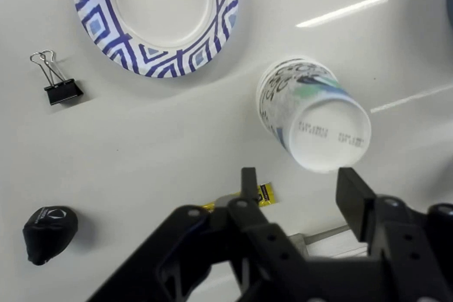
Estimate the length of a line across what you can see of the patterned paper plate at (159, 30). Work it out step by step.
True size ~ 13.4 cm
Edges: (88, 34), (229, 34)
Size in pixels = 229 - 88 = 141 px
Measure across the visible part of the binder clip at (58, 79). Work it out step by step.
True size ~ 5.7 cm
Edges: (44, 50), (67, 99)
Size in pixels = sqrt((67 - 44)**2 + (99 - 50)**2) = 54 px
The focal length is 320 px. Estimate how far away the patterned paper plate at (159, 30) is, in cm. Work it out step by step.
Distance = focal length * true size / size in pixels = 320 * 13.4 / 141 = 30.4 cm
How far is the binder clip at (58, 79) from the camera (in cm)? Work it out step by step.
Distance = focal length * true size / size in pixels = 320 * 5.7 / 54 = 33.8 cm
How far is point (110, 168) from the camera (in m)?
0.393
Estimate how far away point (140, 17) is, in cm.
32.8
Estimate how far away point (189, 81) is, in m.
0.357
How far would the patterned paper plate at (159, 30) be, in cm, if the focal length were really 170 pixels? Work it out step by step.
Distance = focal length * true size / size in pixels = 170 * 13.4 / 141 = 16.2 cm
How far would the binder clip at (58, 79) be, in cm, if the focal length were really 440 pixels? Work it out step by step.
Distance = focal length * true size / size in pixels = 440 * 5.7 / 54 = 46.4 cm
